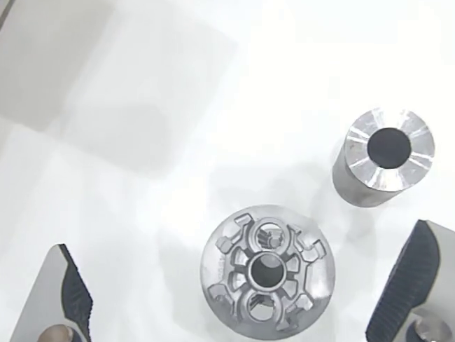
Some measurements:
Do you know how wide the ribbed metal disc is (cm)? Answer in JSON.
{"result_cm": 5.8}
Taking depth into account, what's the distance between the short metal cylinder near (389, 157) and the ribbed metal disc near (267, 279) (cm)? Answer in JSON.
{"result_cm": 7.4}
